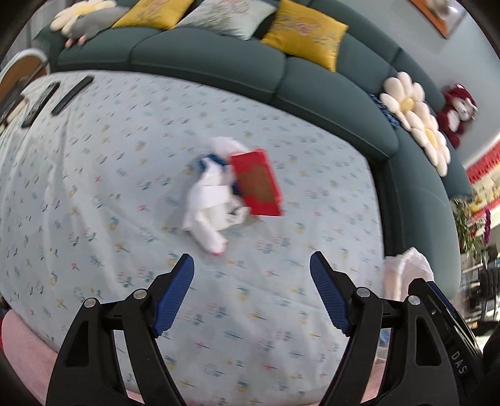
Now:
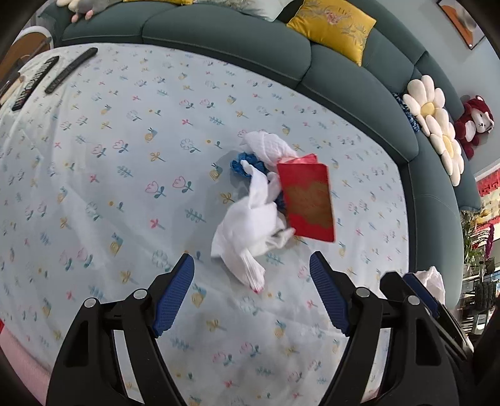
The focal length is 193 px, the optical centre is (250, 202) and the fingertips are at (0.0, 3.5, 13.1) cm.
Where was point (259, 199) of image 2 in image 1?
[212, 181]
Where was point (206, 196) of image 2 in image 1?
[181, 187]
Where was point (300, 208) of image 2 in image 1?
[250, 189]
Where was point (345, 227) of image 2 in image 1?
[303, 209]
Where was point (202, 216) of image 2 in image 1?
[178, 202]
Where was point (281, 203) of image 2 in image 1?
[236, 187]
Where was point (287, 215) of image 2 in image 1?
[242, 197]
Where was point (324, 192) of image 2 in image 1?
[265, 173]
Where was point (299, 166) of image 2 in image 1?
[245, 155]
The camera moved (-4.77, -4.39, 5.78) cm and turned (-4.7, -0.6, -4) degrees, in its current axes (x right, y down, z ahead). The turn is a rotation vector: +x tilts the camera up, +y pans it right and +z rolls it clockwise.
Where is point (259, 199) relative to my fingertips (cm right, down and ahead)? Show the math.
Same point in image 1: (212, 181)
Lens distortion: small
With the camera's turn undone = (212, 181) rotated by (4.7, 0.6, 4) degrees = (216, 162)
Parallax in x = 216 - 259 = -43 px
Pixels from centre = 216 - 250 = -34 px
Depth = (focal length * move right - pixels from centre * move ahead) / parallax = (193 * (-4.77) - (-34) * 5.78) / (-43) = (-920.61 - (-196.52)) / (-43) = -724.09 / (-43) = 16.8 cm
Right of the camera = (x - centre x) * depth / focal length = (259 - 250) * 16.8 / 193 = 0.8 cm
Down from the camera = (y - centre y) * depth / focal length = (199 - 202) * 16.8 / 193 = -0.3 cm
Offset = (right, down, depth) - fingertips = (0.8, -0.3, 16.8) - (0.0, 3.5, 13.1) = (0.8, -3.8, 3.7) cm
Would closing now pinch that exact spot? no
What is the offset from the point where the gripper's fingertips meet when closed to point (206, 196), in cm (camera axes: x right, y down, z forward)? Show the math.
Same point in image 1: (181, 187)
Lens distortion: small
With the camera's turn undone = (181, 187) rotated by (4.7, 0.6, 4) degrees = (184, 166)
Parallax in y = 166 - 196 = -30 px
Pixels from centre = 166 - 202 = -36 px
Depth = (focal length * move down - pixels from centre * move ahead) / parallax = (193 * (-4.39) - (-36) * 5.78) / (-30) = (-847.27 - (-208.08)) / (-30) = -639.19 / (-30) = 21.3 cm
Right of the camera ≈ -5.0 cm
Down from the camera ≈ -0.8 cm
Offset = (right, down, depth) - fingertips = (-5.0, -0.8, 21.3) - (0.0, 3.5, 13.1) = (-5.0, -4.3, 8.2) cm
Would closing now pinch that exact spot? no
